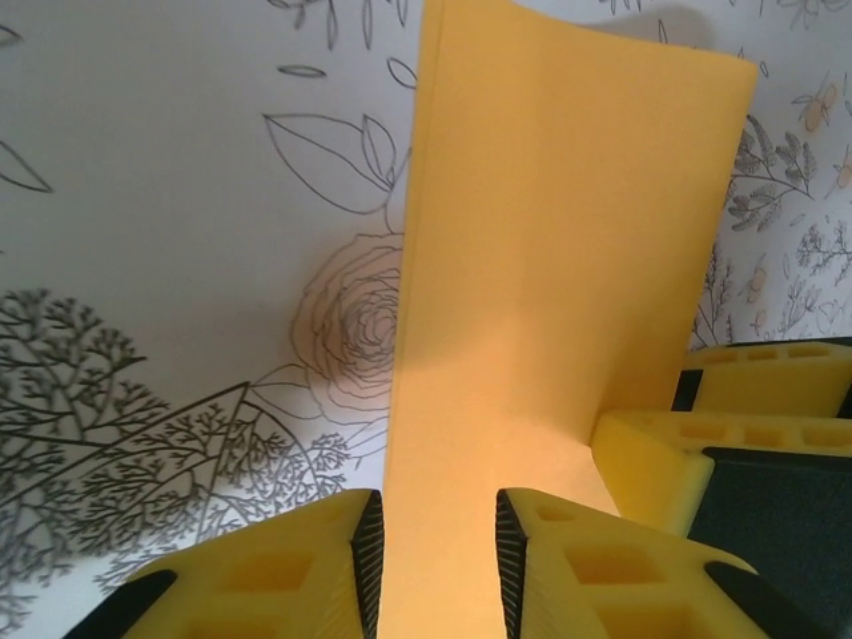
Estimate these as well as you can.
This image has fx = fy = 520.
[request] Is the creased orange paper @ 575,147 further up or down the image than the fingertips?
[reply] up
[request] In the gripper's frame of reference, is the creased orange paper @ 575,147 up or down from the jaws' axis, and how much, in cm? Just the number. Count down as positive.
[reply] -5.6
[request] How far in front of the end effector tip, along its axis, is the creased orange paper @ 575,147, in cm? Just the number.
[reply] 5.5
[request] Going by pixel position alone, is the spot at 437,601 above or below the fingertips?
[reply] below
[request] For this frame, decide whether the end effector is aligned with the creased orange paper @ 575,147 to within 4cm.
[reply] no
